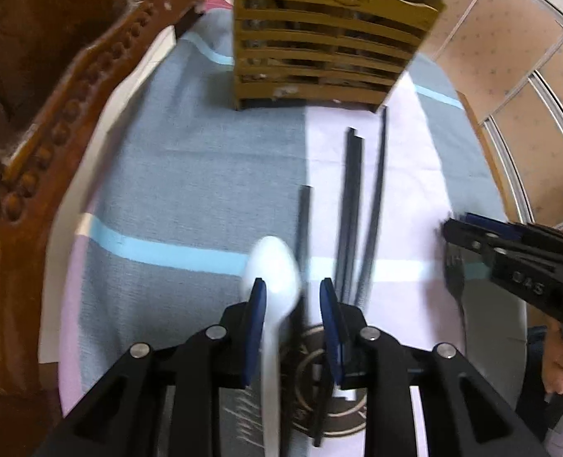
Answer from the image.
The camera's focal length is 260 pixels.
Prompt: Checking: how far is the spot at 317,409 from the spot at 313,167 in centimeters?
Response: 17.1 cm

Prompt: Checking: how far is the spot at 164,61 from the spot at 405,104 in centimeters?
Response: 24.5 cm

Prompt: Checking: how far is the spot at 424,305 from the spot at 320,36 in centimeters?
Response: 20.3 cm

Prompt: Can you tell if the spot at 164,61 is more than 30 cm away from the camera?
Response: nope

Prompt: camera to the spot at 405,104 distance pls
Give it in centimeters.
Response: 22.4 cm

